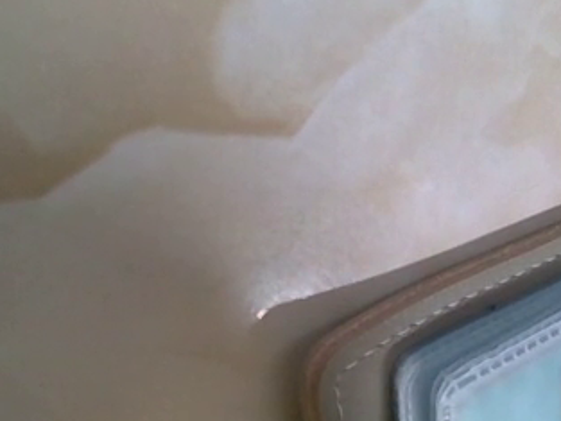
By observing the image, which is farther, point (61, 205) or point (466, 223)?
point (466, 223)

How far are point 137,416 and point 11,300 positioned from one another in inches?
0.76

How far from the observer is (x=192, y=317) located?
7.6 cm

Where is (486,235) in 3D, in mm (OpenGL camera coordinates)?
(28, -3, -95)

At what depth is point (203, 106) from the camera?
0.233ft

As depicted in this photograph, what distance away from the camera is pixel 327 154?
7.9 centimetres

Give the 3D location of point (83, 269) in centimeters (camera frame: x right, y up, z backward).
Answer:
(-1.9, -0.6, -6.9)

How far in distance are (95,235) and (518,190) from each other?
5.7 centimetres

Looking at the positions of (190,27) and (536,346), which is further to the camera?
(536,346)

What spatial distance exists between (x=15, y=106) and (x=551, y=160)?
0.07 m

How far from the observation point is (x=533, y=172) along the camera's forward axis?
0.10 metres

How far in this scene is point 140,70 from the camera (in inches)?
2.64

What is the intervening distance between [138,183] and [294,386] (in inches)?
1.28

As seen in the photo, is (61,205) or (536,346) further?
(536,346)

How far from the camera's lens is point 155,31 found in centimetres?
6.7

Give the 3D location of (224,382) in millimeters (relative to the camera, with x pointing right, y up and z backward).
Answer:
(-6, -20, -80)

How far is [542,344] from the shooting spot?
3.56 inches

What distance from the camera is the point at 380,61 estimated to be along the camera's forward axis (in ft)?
0.26

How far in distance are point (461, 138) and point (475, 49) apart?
0.01 meters

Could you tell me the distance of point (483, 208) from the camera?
0.09 metres

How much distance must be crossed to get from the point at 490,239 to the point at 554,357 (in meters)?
0.02
